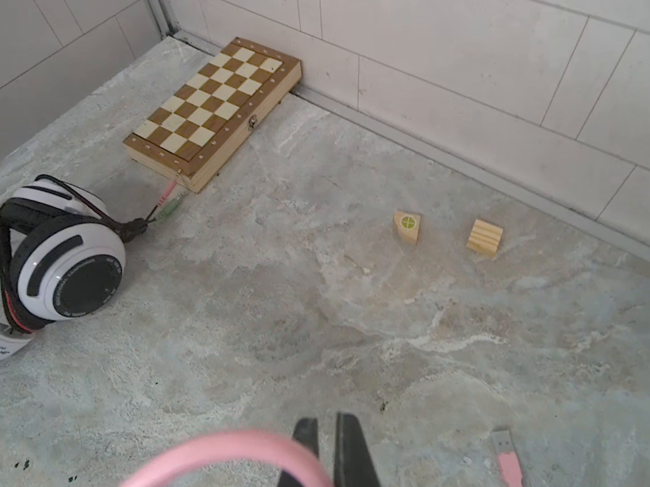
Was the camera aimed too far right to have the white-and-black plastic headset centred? yes
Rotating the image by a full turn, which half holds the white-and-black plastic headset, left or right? left
